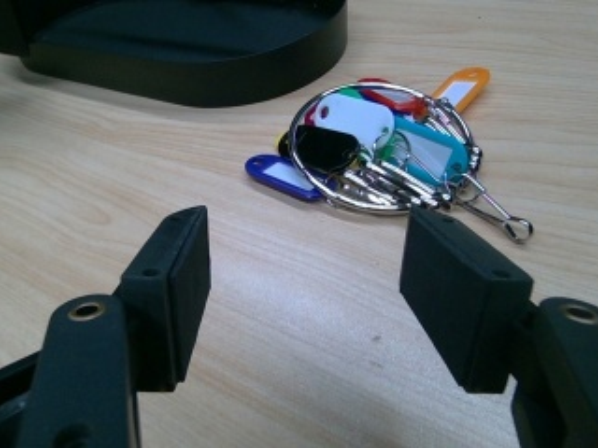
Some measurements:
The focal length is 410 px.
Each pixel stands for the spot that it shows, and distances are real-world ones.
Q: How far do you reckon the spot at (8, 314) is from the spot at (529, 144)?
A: 24.5 centimeters
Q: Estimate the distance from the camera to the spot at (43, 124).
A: Around 25.5 centimeters.
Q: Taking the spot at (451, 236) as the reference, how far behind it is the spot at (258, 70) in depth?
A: It's 14.3 centimeters deeper.
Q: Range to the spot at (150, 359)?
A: 7.2 centimeters from the camera.
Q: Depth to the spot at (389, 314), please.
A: 14.7 centimeters.
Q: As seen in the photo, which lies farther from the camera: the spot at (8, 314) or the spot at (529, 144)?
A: The spot at (529, 144) is farther.
